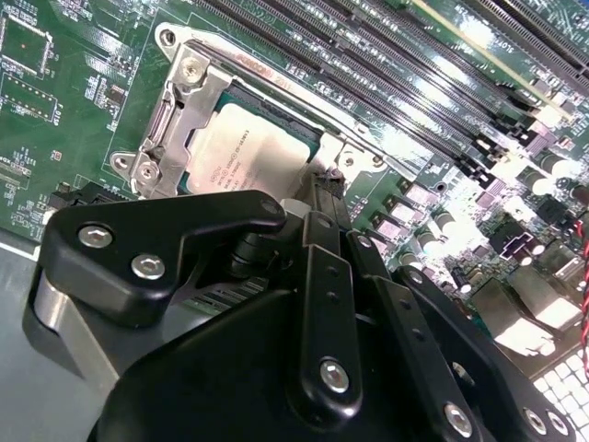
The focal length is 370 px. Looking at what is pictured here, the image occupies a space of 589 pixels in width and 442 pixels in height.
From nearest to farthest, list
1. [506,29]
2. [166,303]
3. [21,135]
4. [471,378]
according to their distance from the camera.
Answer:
[166,303] < [471,378] < [506,29] < [21,135]

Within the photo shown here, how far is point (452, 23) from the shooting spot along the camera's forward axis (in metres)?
0.127

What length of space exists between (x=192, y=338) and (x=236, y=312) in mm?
13

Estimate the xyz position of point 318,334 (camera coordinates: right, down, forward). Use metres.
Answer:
(0.005, 0.023, 0.072)

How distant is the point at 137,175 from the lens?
0.152 m

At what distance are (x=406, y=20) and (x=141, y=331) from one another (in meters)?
0.127

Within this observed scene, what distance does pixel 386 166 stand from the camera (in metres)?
0.155

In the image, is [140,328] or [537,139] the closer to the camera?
[140,328]

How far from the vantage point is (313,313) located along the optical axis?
7.7 centimetres

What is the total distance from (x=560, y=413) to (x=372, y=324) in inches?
1.93

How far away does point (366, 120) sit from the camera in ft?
0.475

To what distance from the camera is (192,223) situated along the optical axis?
0.303 ft

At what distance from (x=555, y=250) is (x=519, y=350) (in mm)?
51

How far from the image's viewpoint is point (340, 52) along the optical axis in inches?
5.16

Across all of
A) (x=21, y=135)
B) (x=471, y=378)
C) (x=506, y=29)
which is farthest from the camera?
(x=21, y=135)

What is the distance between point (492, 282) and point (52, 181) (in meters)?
0.216

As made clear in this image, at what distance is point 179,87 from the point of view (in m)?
0.136

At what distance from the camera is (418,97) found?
14.0 cm

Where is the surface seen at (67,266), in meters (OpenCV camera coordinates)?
(-0.043, 0.009, 0.069)

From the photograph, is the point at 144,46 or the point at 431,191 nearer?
the point at 144,46

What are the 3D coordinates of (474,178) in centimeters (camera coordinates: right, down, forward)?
(7.2, -1.6, 14.4)

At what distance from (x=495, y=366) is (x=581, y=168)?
0.113 m
